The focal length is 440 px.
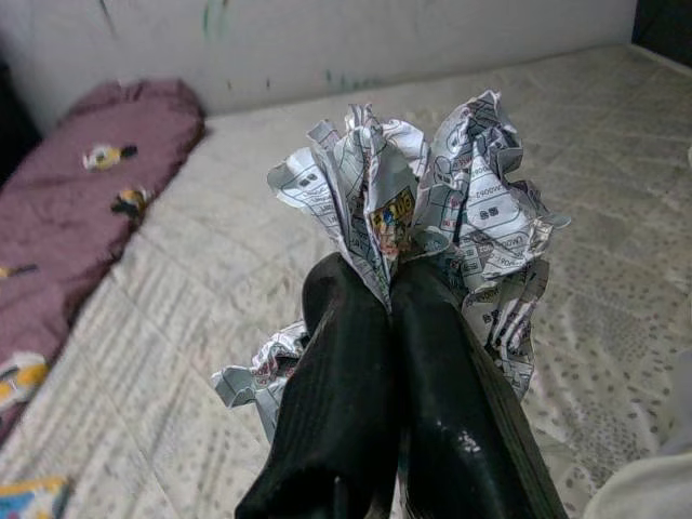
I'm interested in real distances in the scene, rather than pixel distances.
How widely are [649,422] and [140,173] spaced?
3.365 feet

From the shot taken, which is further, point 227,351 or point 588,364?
point 227,351

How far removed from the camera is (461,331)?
0.067 metres

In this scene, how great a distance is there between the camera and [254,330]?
0.588 meters

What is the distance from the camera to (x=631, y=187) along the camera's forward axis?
682 mm

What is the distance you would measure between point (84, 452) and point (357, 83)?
111.3 cm

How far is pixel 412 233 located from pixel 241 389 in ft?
0.213

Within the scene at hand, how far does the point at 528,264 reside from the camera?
3.95 inches

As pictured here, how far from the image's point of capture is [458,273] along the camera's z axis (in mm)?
101

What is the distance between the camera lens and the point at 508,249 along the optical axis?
0.327 ft

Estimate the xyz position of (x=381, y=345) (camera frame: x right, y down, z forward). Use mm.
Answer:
(5, 13, 65)

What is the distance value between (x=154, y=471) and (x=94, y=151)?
0.954 m

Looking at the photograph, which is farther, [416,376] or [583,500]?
[583,500]

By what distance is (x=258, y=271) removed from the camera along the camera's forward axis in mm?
686

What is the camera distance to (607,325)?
49.2 cm

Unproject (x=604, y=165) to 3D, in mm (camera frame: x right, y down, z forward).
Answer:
(438, -154, 742)

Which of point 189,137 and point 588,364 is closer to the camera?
point 588,364

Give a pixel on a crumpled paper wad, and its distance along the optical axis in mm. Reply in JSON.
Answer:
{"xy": [433, 207], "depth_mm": 102}
